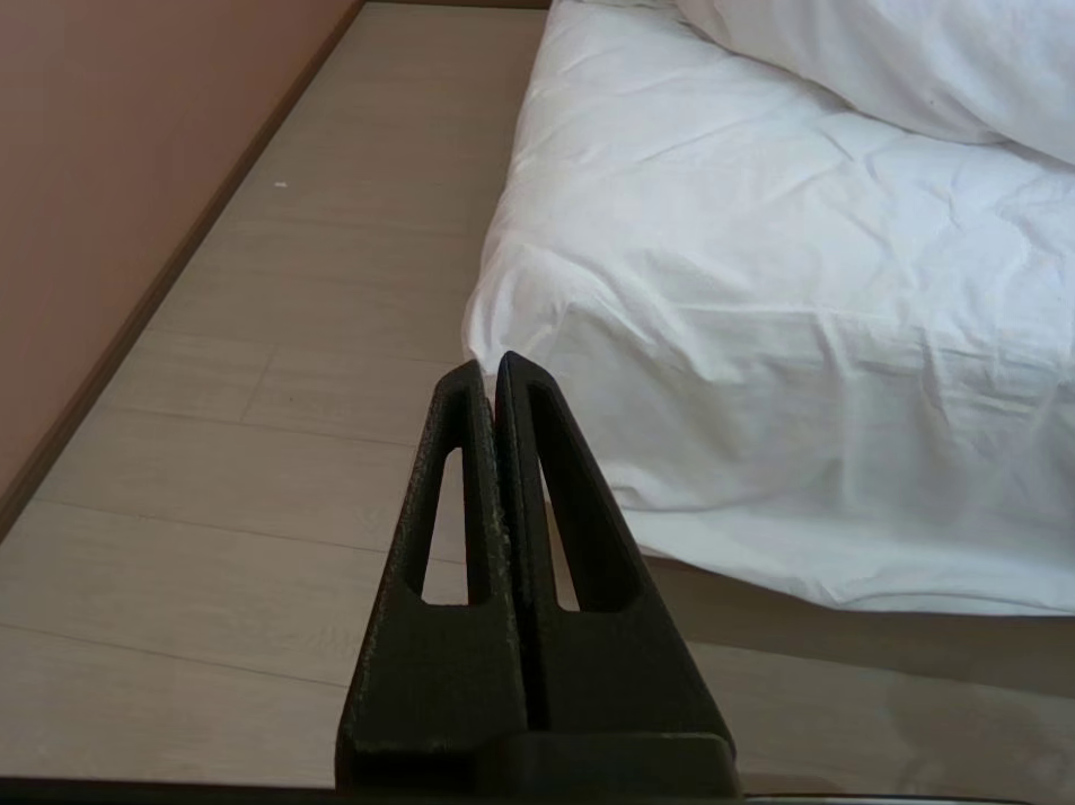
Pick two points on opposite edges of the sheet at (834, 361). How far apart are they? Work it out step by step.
Physical size ≈ 41.1 cm
Opposite edges: (766, 585), (905, 132)
Size in pixels = √((905 − 766)² + (585 − 132)²) = 474 px
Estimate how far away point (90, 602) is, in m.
0.993
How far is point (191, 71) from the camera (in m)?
1.458
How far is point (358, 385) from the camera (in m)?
1.265
